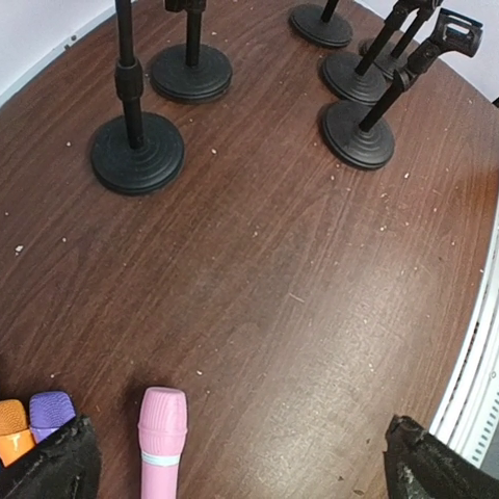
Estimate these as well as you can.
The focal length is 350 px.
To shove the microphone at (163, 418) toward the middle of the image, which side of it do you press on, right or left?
left
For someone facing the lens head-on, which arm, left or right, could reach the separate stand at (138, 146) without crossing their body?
right
